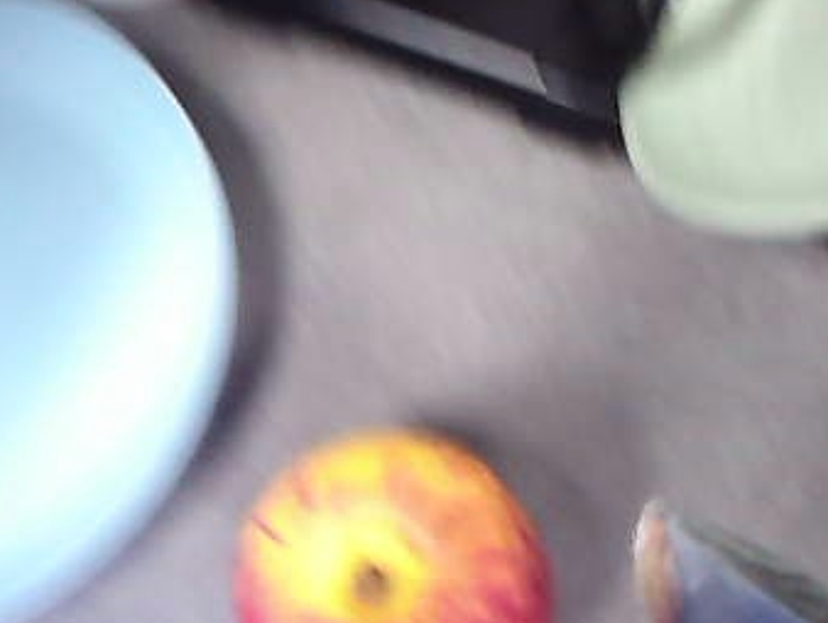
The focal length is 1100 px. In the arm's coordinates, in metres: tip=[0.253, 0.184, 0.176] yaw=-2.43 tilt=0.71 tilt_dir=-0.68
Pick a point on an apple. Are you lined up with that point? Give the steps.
Apple: at (398, 584)
Spot straight below the gripper: (341, 602)
Error right in the picture ≈ 0.012 m
Error up in the picture ≈ 0.004 m
Picture right, in the arm's axes = (cos(yaw), sin(yaw)) = (cos(-2.43), sin(-2.43)) = (-0.757, -0.653)
Picture up, in the arm's axes = (-sin(yaw), cos(yaw)) = (0.653, -0.757)
Move = error right * picture right + error up * picture up = 0.012 * (-0.757, -0.653) + 0.004 * (0.653, -0.757) = (-0.006, -0.011) m
Goal = tip + move = (0.253, 0.184) + (-0.006, -0.011) = (0.247, 0.173) m
Distance to move = sqrt((-0.006)^2 + (-0.011)^2) = 0.013 m
Lined up (within 0.02 m)? 0.013 < 0.02, so yes
